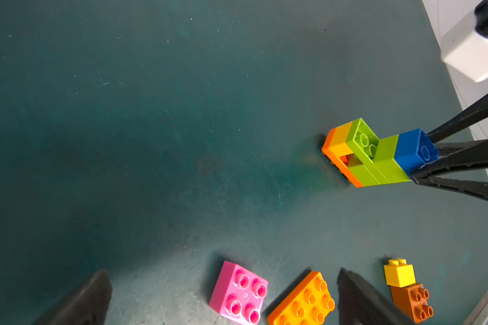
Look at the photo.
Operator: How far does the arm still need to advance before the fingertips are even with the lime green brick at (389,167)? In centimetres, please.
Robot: 12.9
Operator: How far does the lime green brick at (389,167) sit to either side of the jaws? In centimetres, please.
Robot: right by 15.4
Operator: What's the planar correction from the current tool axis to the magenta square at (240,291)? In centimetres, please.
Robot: right by 1.0, down by 6.6
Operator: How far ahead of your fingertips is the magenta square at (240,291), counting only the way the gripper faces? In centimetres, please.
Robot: 4.3
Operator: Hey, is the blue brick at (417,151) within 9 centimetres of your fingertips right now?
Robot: No
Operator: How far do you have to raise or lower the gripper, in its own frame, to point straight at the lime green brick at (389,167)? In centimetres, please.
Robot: down by 2.3
